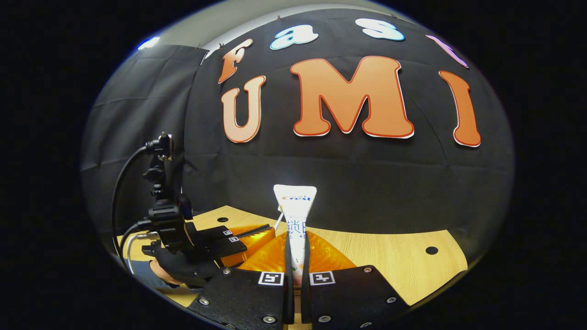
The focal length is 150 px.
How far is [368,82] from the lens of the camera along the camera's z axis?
0.996 ft

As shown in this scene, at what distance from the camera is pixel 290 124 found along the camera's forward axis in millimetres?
457

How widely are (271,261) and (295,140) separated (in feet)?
1.382

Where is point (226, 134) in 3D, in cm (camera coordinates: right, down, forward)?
(-31.9, -18.4, 61.7)

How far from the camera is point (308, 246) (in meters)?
0.106

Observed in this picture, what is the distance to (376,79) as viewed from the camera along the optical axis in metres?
0.289

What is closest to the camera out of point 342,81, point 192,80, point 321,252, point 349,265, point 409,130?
point 349,265

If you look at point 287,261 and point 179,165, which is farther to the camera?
point 179,165

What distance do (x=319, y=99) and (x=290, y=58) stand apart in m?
0.246

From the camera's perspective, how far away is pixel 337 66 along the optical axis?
13.04 inches

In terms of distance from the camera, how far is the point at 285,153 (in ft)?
1.619

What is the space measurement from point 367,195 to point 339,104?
31.4cm

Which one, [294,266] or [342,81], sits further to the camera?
[342,81]

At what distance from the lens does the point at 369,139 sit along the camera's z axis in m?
0.358

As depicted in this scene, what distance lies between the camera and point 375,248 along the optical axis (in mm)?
333

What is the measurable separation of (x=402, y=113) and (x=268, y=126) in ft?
1.440

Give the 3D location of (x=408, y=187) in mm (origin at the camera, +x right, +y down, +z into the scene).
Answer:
(330, 59, 329)
